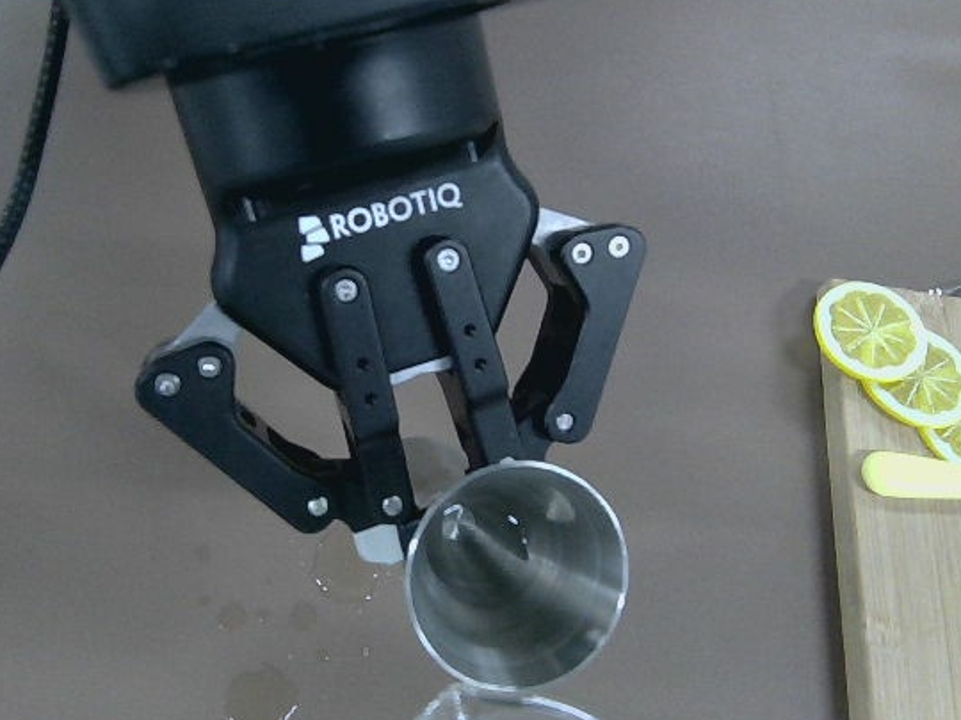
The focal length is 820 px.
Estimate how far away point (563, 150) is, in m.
0.475
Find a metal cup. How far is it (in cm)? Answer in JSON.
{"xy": [520, 553], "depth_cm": 21.0}
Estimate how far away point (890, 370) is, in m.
0.416
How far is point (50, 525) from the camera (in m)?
0.366
